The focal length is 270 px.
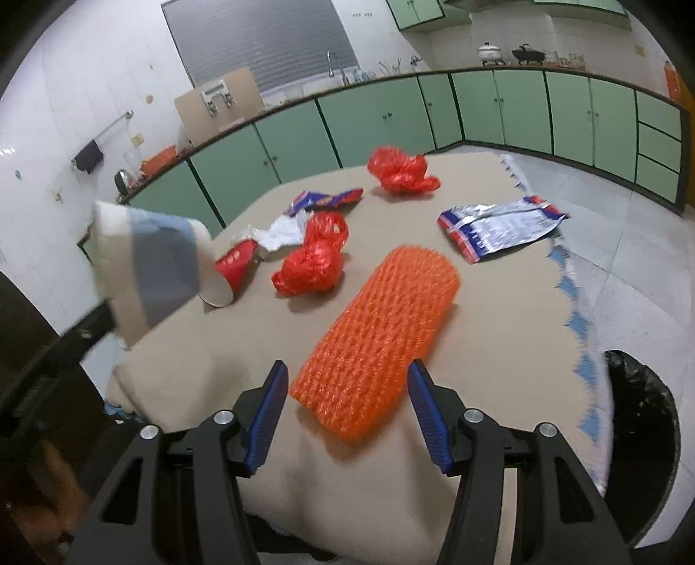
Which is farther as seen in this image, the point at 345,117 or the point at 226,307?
the point at 345,117

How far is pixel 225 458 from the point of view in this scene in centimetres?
6.0

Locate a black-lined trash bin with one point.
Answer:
(642,435)

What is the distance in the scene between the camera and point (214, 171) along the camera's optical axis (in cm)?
130.6

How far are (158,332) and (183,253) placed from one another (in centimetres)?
27.8

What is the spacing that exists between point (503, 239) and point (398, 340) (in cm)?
14.4

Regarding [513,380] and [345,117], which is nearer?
[513,380]

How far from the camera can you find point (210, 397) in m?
0.201

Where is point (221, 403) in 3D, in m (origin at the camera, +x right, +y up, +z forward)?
(-0.105, -0.090, 0.192)

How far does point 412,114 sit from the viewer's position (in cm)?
171.3

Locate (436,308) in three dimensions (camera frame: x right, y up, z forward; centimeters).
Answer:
(5.6, -0.8, 16.1)

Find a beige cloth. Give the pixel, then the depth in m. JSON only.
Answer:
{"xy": [499, 347], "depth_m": 0.150}

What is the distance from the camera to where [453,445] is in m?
0.067

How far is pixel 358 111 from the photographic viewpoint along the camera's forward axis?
4.989 ft

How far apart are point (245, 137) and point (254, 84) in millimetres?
487

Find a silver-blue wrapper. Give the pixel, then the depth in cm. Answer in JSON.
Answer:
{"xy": [499, 226], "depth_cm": 21.5}

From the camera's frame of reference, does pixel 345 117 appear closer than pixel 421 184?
No

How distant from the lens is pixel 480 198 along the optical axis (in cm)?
28.5

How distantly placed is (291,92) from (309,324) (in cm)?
176.1

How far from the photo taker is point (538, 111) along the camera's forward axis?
1.240 m

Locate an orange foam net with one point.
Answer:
(378, 334)
